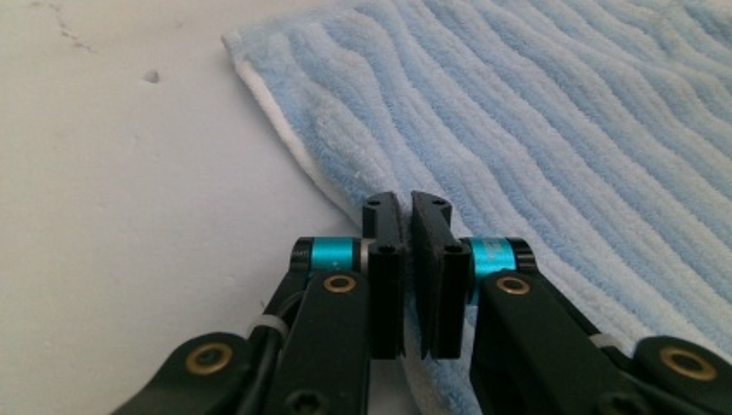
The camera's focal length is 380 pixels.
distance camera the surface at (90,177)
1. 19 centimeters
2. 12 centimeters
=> 2
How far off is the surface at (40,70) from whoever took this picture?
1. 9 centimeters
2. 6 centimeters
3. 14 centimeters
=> 3
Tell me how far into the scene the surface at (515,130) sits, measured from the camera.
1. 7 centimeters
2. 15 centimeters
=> 2
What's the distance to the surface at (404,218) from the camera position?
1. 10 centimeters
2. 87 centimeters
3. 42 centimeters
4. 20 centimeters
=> 1
